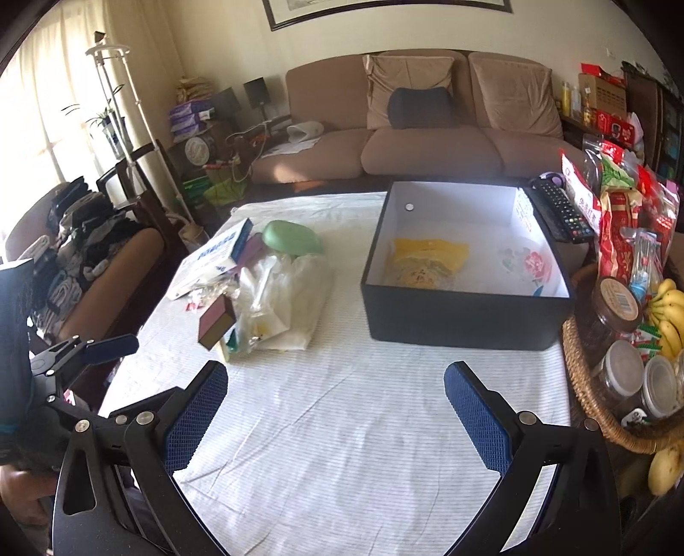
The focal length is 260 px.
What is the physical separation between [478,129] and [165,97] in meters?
2.193

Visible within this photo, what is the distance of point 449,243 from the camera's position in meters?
0.439

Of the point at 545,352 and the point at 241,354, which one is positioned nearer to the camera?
the point at 545,352

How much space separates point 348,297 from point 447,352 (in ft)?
0.638

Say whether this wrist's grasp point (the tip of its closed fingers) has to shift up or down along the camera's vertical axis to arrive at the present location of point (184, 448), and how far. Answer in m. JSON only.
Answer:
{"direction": "down", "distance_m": 0.020}

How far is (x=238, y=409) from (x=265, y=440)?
6.9cm

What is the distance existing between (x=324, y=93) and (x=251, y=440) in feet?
5.751

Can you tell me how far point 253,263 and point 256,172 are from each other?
97.1 cm

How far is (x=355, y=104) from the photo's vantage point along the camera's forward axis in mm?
1312

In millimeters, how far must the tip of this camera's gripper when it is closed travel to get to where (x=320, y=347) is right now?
278

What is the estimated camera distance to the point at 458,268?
1.440ft

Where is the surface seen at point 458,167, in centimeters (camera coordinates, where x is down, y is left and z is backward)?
(-49.7, -52.5, -95.8)

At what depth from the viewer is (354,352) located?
0.381 metres

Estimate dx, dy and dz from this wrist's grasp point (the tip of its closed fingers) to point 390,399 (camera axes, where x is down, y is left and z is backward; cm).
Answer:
(11.5, -7.1, -18.7)

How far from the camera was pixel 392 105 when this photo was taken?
1174 millimetres

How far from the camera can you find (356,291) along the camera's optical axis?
1.527 ft

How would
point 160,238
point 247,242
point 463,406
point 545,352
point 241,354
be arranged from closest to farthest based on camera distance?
point 463,406 → point 545,352 → point 241,354 → point 247,242 → point 160,238

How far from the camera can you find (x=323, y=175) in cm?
117.0

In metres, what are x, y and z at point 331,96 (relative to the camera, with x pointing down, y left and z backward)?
(-1.165, 0.029, -1.338)

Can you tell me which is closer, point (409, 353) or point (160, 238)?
point (409, 353)

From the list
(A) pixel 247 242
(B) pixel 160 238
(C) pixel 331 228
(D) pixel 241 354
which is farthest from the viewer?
(B) pixel 160 238

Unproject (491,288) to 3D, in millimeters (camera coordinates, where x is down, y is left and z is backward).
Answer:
(8, -269, -400)

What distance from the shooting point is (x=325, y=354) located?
0.387 meters

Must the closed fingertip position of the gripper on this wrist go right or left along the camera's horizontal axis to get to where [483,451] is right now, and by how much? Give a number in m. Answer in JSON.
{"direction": "right", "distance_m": 0.051}

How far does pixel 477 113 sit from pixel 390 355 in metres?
1.551

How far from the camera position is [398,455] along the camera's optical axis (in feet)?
0.852
